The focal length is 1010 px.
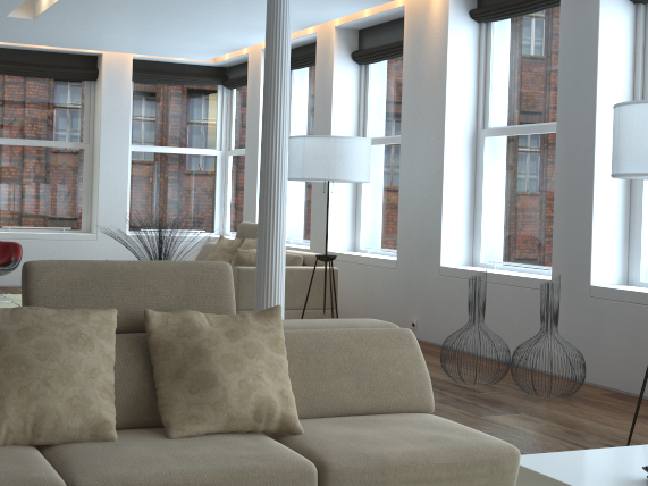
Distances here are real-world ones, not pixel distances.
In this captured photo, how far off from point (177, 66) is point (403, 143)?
519 centimetres

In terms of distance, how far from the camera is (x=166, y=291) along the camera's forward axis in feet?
12.0

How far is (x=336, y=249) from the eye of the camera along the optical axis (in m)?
10.5

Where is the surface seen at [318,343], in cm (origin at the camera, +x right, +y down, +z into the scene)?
(-2, 38, 385)

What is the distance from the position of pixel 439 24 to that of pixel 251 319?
18.4 feet

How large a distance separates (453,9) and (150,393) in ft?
19.6

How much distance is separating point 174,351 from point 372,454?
756 millimetres

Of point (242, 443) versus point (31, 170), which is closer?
point (242, 443)

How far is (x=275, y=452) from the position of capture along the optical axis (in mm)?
3218

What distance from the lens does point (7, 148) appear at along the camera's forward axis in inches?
491

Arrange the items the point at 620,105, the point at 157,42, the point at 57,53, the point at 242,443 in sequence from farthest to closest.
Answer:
1. the point at 57,53
2. the point at 157,42
3. the point at 620,105
4. the point at 242,443

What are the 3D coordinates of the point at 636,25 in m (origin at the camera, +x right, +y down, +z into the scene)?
(2.16, -1.52, 7.16)

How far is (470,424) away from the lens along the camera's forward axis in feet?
18.5

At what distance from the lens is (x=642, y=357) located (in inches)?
262

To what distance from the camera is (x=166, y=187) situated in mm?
13476

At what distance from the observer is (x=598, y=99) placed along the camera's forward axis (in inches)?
277

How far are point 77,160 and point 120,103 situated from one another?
940 millimetres

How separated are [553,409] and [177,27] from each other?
6231mm

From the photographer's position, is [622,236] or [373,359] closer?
[373,359]

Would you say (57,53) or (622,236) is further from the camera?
(57,53)

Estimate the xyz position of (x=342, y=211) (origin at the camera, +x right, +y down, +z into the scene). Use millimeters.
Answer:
(184, -327, 10532)

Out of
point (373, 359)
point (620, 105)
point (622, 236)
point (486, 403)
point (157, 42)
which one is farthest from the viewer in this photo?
point (157, 42)

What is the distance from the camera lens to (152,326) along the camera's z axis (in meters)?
3.51
